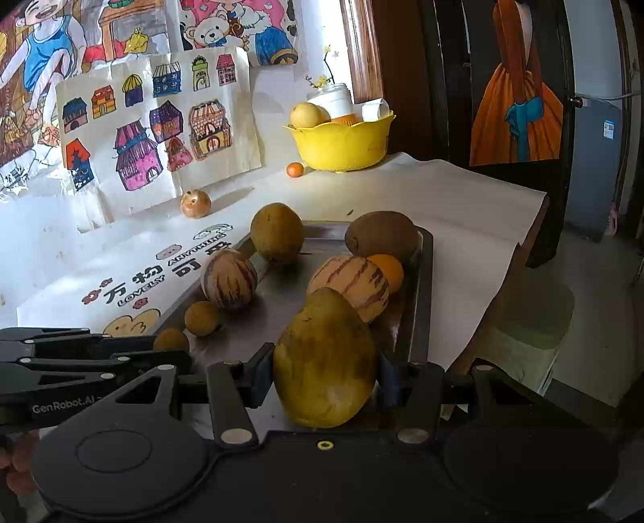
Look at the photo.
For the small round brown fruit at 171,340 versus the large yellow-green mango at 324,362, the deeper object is the small round brown fruit.
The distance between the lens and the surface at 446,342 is 18.9 cm.
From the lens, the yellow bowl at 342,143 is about 47.8 cm away.
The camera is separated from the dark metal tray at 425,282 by 22.1 cm.
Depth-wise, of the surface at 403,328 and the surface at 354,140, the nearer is the surface at 403,328.
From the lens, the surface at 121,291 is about 30.4 cm away.
